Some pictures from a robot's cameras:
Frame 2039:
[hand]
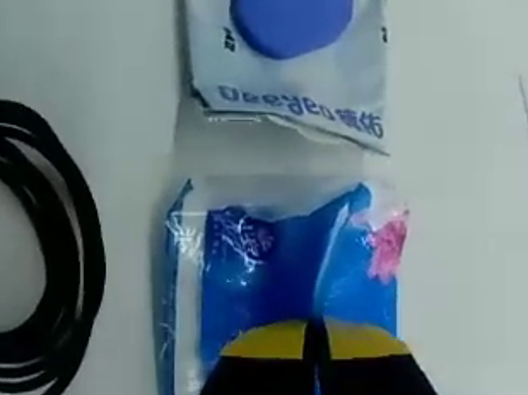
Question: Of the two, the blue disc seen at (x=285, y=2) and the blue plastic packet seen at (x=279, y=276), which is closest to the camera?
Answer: The blue plastic packet is closer to the camera.

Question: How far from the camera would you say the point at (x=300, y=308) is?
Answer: It's about 11.5 centimetres away.

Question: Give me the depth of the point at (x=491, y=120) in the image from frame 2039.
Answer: I'd say 25.3 centimetres.

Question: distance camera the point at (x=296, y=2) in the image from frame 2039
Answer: About 18.2 centimetres from the camera.

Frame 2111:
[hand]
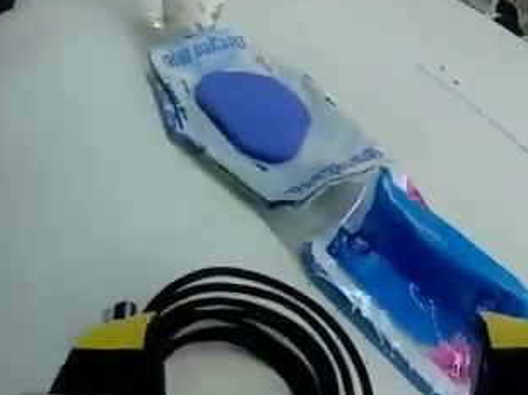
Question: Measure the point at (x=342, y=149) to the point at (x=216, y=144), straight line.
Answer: 9.4 centimetres or so.

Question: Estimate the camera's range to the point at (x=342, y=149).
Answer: Its depth is about 26.6 centimetres.

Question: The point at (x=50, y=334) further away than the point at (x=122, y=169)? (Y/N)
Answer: N

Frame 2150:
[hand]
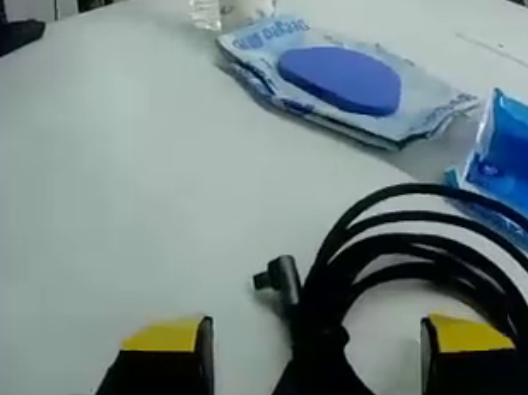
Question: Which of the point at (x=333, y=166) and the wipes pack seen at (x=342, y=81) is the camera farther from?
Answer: Probably the wipes pack seen at (x=342, y=81).

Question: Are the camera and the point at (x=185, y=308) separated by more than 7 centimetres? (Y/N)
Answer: Y

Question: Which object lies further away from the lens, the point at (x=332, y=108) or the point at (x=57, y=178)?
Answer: The point at (x=332, y=108), it's more distant.

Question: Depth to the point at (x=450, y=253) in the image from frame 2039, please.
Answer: The depth is 20.7 centimetres.

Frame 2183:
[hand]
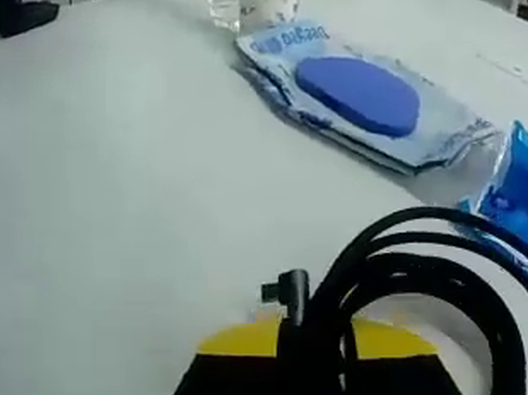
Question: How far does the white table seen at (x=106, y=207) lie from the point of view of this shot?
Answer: 17.4 centimetres from the camera.

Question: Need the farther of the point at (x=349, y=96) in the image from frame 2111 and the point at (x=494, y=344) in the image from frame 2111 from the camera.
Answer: Farther: the point at (x=349, y=96) in the image from frame 2111

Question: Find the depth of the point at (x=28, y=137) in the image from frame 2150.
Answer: The depth is 22.9 centimetres.

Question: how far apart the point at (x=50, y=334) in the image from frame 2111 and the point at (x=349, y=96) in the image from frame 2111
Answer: roughly 31.9 centimetres

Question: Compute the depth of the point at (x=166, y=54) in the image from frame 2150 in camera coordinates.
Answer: Looks like 33.0 centimetres.

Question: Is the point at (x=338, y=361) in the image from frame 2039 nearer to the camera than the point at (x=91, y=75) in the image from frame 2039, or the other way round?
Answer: The nearer one is the point at (x=338, y=361) in the image from frame 2039.

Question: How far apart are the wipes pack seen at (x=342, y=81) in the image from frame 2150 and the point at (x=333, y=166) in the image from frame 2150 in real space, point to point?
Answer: It comes to 9.1 centimetres.

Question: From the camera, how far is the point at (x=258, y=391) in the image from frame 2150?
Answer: Around 11.2 centimetres.

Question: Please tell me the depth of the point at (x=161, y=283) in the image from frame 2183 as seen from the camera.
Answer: That's 14.7 centimetres.

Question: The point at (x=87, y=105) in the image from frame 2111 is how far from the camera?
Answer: Approximately 27.3 centimetres.

